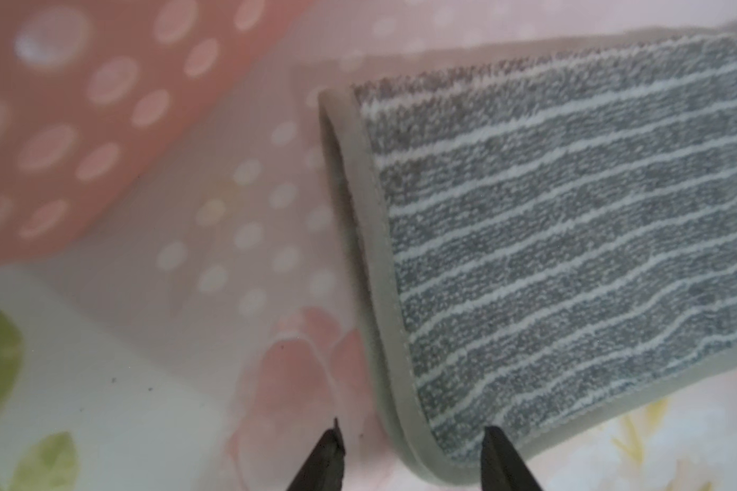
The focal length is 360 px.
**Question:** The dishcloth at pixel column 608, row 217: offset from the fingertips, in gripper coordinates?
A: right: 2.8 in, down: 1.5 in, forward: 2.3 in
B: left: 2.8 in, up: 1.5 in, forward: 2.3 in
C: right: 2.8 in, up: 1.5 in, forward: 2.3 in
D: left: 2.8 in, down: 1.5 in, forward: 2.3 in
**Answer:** C

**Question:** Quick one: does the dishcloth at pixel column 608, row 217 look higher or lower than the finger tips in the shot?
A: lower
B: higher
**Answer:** B

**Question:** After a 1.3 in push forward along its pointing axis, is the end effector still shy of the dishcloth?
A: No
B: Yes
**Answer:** B

